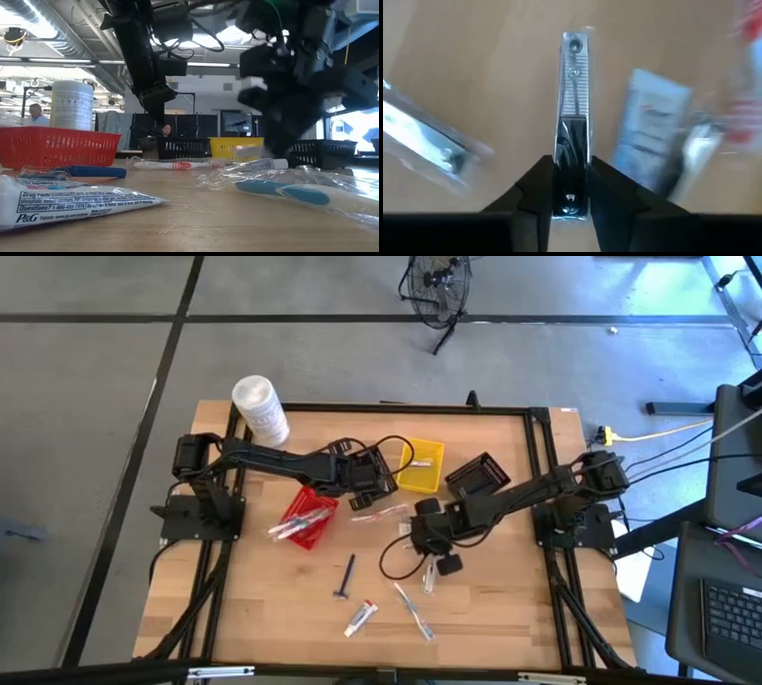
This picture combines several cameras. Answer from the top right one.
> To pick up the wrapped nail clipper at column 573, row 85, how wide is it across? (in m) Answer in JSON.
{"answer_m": 0.014}
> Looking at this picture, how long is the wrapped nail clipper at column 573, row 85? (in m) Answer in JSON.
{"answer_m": 0.083}
